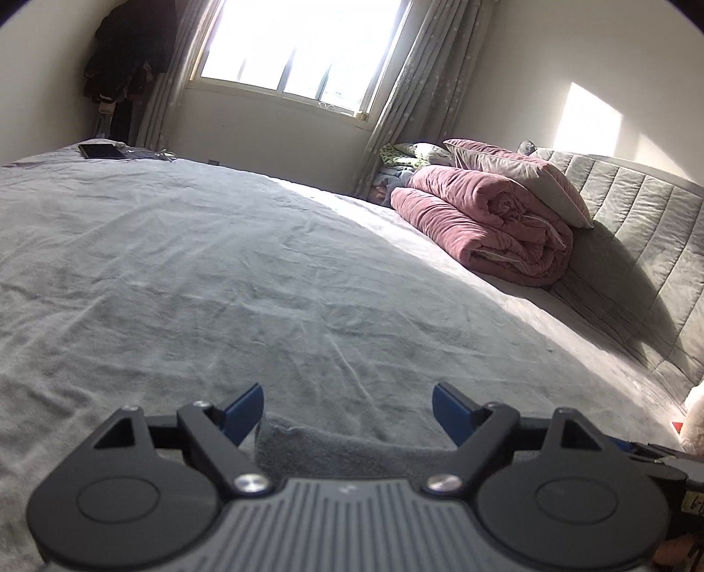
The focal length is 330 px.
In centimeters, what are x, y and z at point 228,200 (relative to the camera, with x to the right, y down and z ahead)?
(-28.2, -25.8, 71.8)

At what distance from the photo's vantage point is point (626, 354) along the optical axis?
67.7 cm

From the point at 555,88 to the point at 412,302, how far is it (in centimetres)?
180.2

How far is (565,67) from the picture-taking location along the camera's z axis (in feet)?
3.81

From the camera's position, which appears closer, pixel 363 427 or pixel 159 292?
pixel 363 427

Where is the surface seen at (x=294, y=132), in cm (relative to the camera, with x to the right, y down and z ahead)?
(-36.9, -125.4, 207.8)

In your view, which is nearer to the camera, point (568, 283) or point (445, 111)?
point (568, 283)

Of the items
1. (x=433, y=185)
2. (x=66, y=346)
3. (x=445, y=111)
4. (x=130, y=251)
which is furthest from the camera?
(x=445, y=111)

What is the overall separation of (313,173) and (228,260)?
201.7cm

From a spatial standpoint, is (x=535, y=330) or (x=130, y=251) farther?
(x=535, y=330)

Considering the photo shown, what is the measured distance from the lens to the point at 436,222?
3.414 feet

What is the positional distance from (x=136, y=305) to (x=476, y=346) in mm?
432

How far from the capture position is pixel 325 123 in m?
2.09

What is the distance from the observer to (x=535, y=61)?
137.9 cm

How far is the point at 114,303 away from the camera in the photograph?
254 mm

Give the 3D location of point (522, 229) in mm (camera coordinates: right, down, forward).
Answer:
(566, -257, 928)

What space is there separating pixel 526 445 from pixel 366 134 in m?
2.46

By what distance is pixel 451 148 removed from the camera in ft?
4.21

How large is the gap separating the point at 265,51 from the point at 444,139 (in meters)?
1.53

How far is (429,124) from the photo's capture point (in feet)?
7.08

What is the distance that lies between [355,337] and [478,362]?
176 millimetres

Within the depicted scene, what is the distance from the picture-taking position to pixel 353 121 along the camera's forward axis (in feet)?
6.93

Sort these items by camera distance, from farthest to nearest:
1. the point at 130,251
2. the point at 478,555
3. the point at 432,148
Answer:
the point at 432,148 → the point at 130,251 → the point at 478,555
